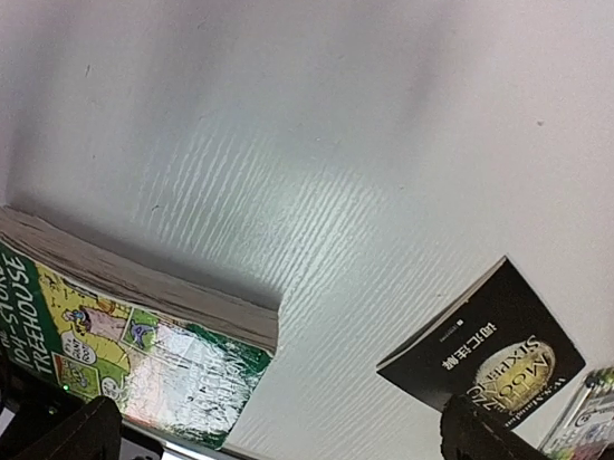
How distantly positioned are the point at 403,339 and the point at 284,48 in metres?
0.19

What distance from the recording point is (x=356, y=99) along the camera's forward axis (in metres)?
0.18

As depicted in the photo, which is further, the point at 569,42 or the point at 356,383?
the point at 356,383

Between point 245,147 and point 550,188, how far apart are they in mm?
179

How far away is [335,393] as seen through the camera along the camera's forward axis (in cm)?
25.5

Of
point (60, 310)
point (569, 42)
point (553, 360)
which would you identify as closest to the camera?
point (569, 42)

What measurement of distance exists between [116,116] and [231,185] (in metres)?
0.07

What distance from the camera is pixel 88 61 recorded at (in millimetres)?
169

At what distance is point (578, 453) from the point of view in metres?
0.29

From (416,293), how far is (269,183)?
0.11 metres

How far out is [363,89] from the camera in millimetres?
177

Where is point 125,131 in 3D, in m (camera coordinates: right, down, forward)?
(-0.098, -0.054, 0.185)

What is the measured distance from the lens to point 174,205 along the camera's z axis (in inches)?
7.92

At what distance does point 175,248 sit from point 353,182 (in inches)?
4.22

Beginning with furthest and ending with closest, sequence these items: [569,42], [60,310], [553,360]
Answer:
[553,360] > [60,310] > [569,42]

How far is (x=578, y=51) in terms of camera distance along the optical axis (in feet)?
0.54

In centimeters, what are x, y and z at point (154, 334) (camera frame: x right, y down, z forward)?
(-8.6, 6.0, 19.9)

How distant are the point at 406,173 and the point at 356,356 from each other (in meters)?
0.12

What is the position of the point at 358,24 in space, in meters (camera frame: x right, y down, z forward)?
(0.026, -0.099, 0.165)

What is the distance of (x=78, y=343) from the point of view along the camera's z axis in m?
0.21

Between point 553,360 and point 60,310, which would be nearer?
point 60,310

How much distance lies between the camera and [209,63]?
0.564 ft

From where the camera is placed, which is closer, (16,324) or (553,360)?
(16,324)
